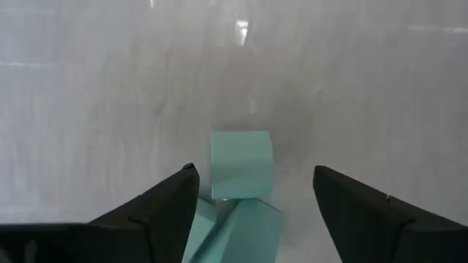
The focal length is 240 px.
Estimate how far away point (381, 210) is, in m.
0.07
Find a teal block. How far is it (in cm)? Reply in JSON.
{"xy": [243, 172], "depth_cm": 10.9}
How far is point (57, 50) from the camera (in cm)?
11.5
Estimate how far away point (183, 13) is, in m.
0.12
